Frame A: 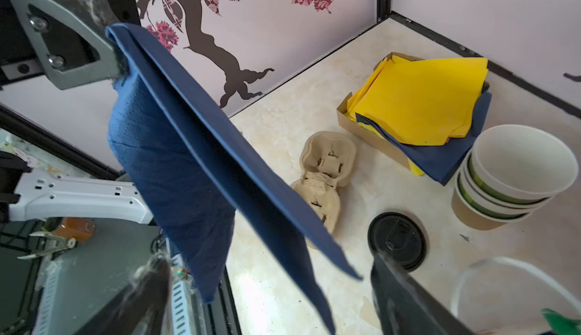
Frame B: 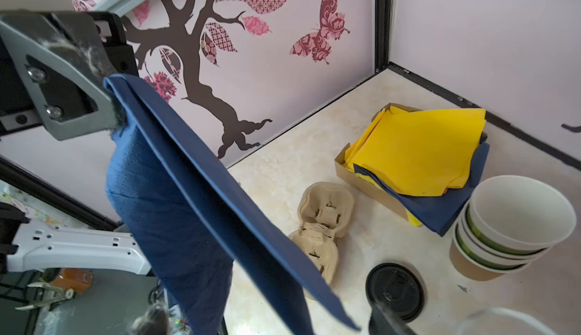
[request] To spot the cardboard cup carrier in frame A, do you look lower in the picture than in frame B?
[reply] No.
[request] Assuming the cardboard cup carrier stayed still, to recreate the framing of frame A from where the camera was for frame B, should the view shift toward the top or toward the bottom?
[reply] Toward the bottom.
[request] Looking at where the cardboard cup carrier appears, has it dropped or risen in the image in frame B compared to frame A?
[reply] Dropped.
